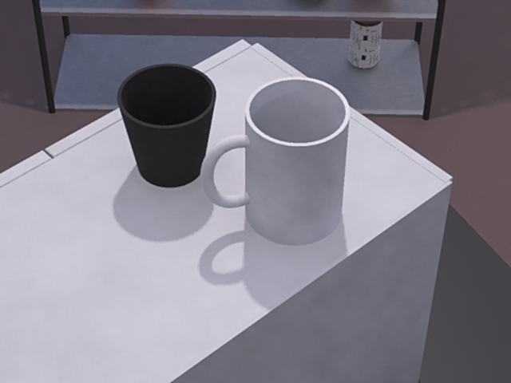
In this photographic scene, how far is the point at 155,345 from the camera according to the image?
0.87 metres

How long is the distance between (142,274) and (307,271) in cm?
12.5

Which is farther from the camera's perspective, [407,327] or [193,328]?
[407,327]

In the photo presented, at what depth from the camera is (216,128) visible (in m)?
1.04

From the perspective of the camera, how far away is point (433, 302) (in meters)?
1.26

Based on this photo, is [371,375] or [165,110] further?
[371,375]

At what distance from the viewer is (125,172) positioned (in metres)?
1.00

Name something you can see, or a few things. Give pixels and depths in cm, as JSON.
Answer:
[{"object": "cup", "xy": [168, 105], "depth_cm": 99.9}]

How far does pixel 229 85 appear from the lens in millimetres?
1077

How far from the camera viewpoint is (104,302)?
90.2 cm

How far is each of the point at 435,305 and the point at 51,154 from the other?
45.5 cm

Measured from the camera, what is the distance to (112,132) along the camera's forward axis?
1.03 metres

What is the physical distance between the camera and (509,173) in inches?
95.90

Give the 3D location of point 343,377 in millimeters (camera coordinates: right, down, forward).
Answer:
(76, 161, 1055)

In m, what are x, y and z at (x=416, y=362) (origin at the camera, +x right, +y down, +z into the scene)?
(0.153, 0.163, 1.155)

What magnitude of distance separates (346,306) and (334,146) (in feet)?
0.53

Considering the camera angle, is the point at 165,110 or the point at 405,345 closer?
the point at 165,110

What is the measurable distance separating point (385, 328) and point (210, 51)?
1699 mm
